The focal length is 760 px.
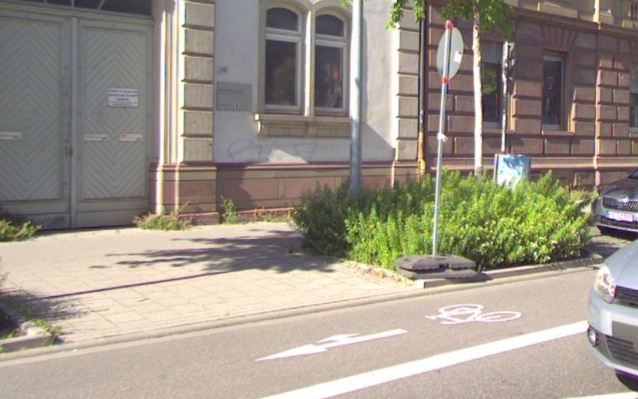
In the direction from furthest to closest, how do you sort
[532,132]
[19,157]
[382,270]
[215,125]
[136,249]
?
[532,132], [215,125], [19,157], [136,249], [382,270]

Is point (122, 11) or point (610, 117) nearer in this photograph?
point (122, 11)

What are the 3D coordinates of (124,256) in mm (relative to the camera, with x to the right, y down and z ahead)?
(-2322, 654, 9557)

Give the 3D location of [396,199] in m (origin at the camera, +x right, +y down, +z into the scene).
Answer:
(1.04, 0.01, 10.00)

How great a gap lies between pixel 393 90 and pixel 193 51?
4346 mm

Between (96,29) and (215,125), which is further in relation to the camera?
(215,125)

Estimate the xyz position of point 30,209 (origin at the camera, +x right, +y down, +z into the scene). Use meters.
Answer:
(-4.23, 0.11, 11.79)

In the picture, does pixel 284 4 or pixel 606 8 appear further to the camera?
pixel 606 8

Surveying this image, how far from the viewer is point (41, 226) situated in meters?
11.8

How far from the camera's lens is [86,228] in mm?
11936

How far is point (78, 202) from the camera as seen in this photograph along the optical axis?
39.9 feet

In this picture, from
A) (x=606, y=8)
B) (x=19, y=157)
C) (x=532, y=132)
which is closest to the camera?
(x=19, y=157)

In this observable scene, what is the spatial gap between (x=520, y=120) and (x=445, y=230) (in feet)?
28.6

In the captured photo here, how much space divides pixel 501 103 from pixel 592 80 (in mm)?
3254

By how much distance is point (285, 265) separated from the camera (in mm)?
9149

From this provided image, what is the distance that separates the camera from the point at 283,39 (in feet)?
45.3

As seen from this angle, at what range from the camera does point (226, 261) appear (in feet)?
30.7

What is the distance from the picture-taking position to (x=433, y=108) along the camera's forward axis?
611 inches

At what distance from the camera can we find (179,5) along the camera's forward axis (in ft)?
40.5

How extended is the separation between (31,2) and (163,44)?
1955 mm

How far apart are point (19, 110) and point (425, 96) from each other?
24.7 ft

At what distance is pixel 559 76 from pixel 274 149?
863 centimetres

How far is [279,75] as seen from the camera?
543 inches
